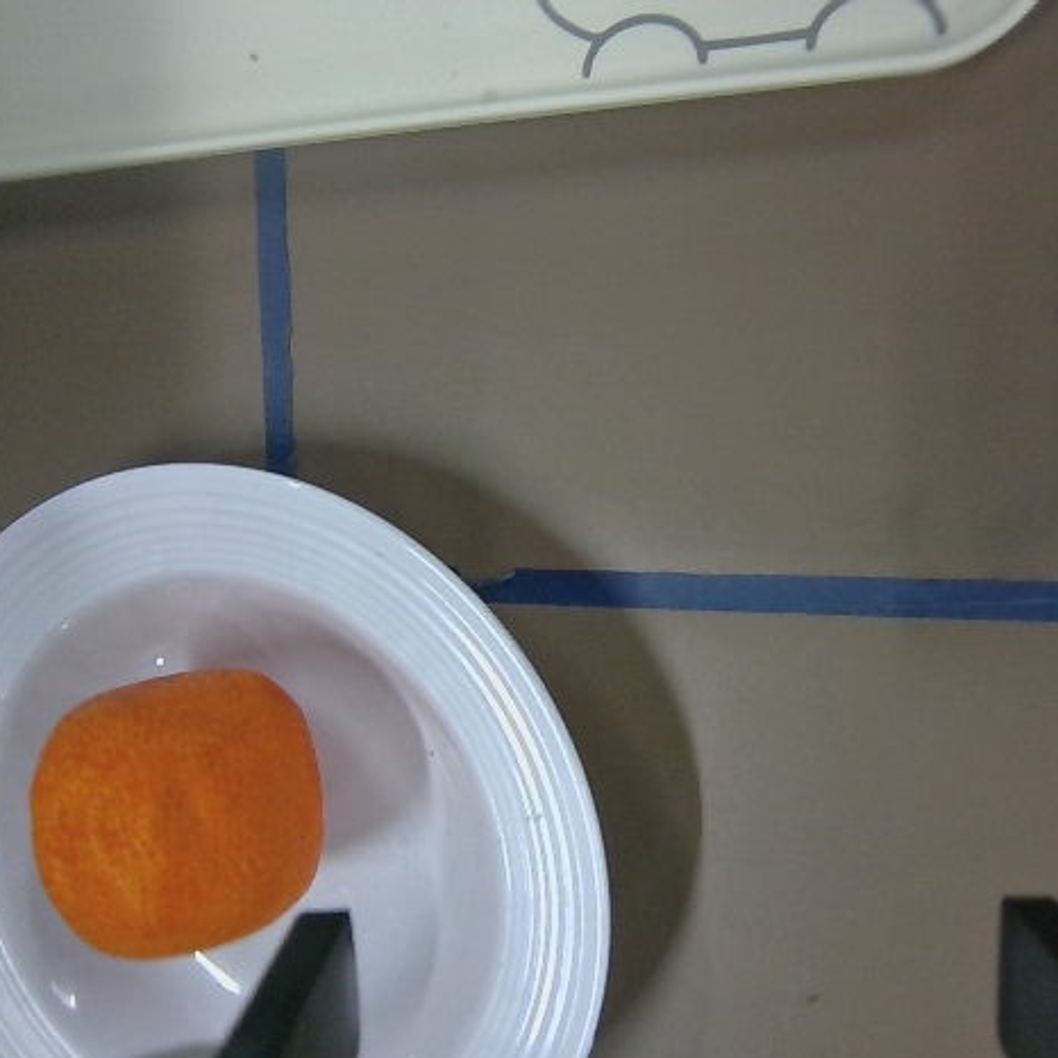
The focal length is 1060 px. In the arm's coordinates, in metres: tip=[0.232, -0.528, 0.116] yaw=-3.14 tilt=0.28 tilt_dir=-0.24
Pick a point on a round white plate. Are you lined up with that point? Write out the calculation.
Round white plate: at (464, 850)
Going straight down, the gripper lands at: (765, 744)
Gap right in the image: about -0.081 m
Gap up in the image: about -0.030 m
Image right, in the arm's axes = (cos(yaw), sin(yaw)) = (cos(-3.14), sin(-3.14)) = (-1.000, -0.002)
Image up, in the arm's axes = (-sin(yaw), cos(yaw)) = (0.002, -1.000)
Move = gap right * image right + gap up * image up = -0.081 * (-1.000, -0.002) + (-0.030) * (0.002, -1.000) = (0.081, 0.030) m
New position = tip + move = (0.232, -0.528) + (0.081, 0.030) = (0.313, -0.498) m
Length of the move = sqrt(0.081^2 + 0.030^2) = 0.086 m
Lined up (within 0.02 m)? 0.086 >= 0.02, so no
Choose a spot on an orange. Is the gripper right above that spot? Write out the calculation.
Orange: at (175, 784)
Going straight down, the gripper lands at: (765, 744)
Gap right in the image: about -0.133 m
Gap up in the image: about -0.001 m
Image right, in the arm's axes = (cos(yaw), sin(yaw)) = (cos(-3.14), sin(-3.14)) = (-1.000, -0.002)
Image up, in the arm's axes = (-sin(yaw), cos(yaw)) = (0.002, -1.000)
Move = gap right * image right + gap up * image up = -0.133 * (-1.000, -0.002) + (-0.001) * (0.002, -1.000) = (0.133, 0.001) m
New position = tip + move = (0.232, -0.528) + (0.133, 0.001) = (0.365, -0.527) m
Length of the move = sqrt(0.133^2 + 0.001^2) = 0.133 m
Lined up (within 0.02 m)? 0.133 >= 0.02, so no
